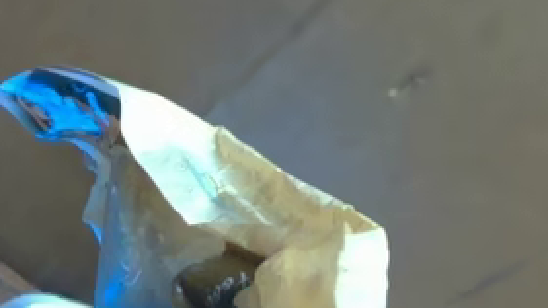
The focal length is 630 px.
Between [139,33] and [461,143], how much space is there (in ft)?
0.472

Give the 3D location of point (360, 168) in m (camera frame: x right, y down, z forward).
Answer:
(0.038, 0.006, 0.277)

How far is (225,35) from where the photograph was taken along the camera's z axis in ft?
0.868

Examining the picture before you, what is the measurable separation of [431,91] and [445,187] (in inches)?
1.83

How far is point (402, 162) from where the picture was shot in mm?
270

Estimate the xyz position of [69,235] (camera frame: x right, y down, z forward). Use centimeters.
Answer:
(-10.6, 4.2, 34.6)

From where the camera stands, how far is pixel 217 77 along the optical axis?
27.5 cm

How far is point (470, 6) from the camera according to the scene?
9.04 inches

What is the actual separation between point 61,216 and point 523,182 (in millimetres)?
231

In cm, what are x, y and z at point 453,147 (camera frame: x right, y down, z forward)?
(7.6, -0.3, 26.0)

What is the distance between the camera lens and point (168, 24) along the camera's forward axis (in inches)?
10.61

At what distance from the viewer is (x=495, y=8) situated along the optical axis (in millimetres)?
227

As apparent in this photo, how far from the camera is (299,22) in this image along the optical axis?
0.828 feet

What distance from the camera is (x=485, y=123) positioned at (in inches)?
9.88

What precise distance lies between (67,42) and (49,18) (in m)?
0.012

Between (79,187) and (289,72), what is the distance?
0.131 metres

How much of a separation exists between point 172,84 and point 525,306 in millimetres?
193

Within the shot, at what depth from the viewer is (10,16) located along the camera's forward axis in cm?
28.9
